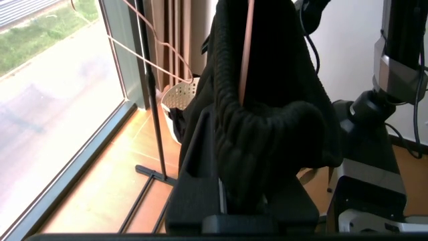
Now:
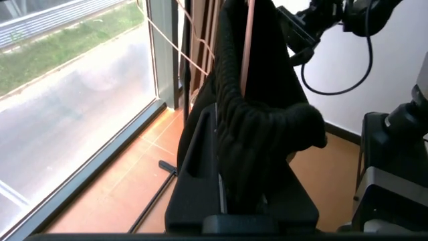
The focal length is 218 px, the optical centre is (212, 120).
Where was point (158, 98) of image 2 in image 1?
[126, 99]
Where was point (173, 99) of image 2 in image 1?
[143, 99]
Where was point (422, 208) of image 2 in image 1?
[386, 192]
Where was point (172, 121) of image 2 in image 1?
[145, 122]
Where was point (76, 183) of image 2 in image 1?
[47, 201]
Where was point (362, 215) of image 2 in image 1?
[336, 207]
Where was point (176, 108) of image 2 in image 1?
[148, 108]
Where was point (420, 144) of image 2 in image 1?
[382, 129]
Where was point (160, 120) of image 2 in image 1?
[132, 123]
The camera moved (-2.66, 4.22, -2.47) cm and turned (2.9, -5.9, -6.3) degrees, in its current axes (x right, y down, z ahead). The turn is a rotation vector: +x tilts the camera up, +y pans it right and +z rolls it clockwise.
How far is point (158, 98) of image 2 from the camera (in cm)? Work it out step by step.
In image 1: (126, 99)
Lens distortion: small
Corrected for the turn = (126, 99) rotated by (-2.9, 5.9, 6.3) degrees = (153, 103)
Parallax in x = 153 - 158 = -5 px, too small to triangulate
Depth by eye ≈ 178.9 cm
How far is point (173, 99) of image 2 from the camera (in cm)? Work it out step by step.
In image 1: (143, 99)
Lens distortion: small
Corrected for the turn = (143, 99) rotated by (-2.9, 5.9, 6.3) degrees = (169, 104)
Parallax in y = 104 - 99 = 5 px, too small to triangulate
Depth by eye ≈ 172.5 cm
